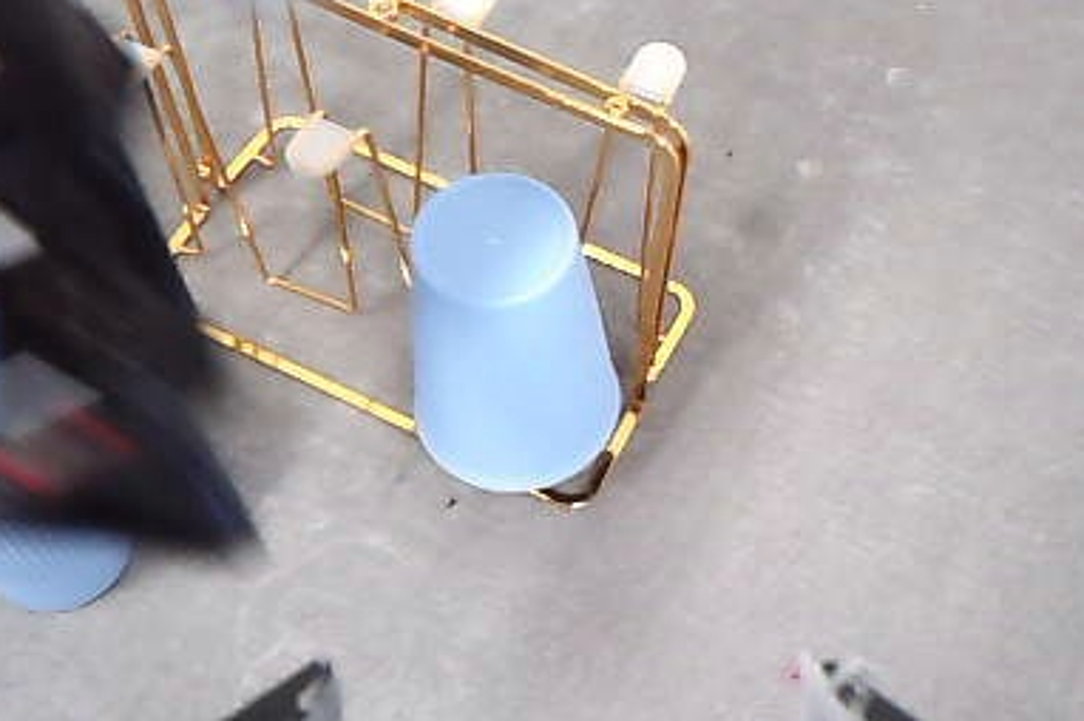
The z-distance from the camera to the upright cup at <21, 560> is 44.8 cm.
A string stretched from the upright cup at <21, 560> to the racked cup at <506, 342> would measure 18.9 cm.
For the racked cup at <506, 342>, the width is 6.8 cm.
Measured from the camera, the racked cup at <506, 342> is 41.8 cm away.
